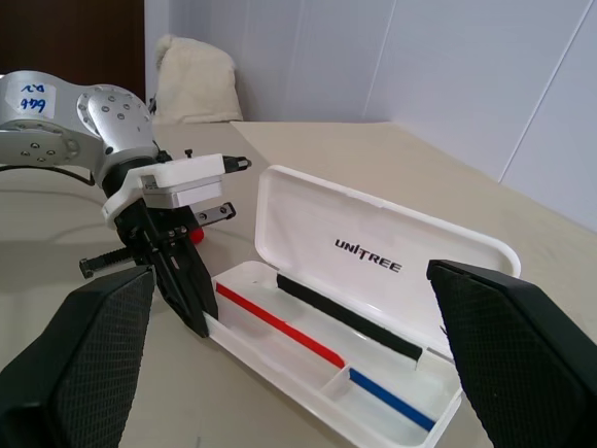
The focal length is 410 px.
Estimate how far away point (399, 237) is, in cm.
27.8
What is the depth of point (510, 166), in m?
0.704
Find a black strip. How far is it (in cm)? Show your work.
Pixel: (381, 335)
Edge pixels: (277, 279), (419, 356)
Size in pixels = sqrt((419 - 277)^2 + (356 - 279)^2) = 162 px
Actual size ≈ 13.4 cm
Distance = focal length * actual size / size in pixels = 410 * 13.4 / 162 = 33.9 cm
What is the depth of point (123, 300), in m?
0.080
